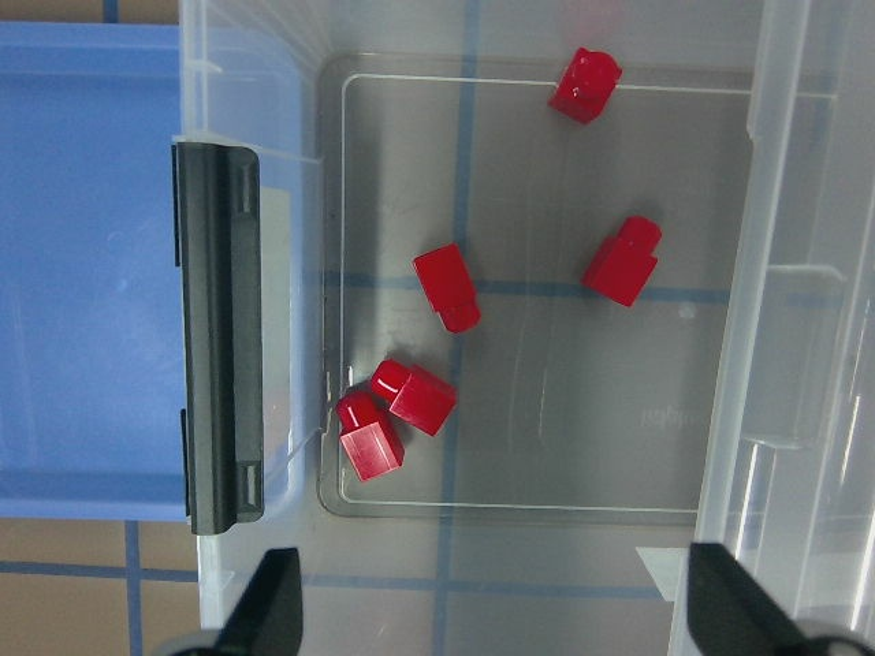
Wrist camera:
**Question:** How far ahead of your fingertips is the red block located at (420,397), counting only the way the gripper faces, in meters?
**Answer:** 0.261 m

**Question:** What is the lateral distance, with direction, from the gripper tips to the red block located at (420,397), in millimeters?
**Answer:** 26 mm left

